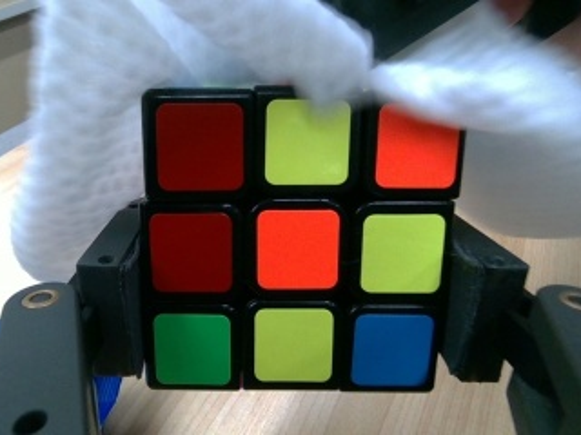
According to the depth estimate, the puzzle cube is 7.6 cm from the camera.
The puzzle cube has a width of 6.0 cm.
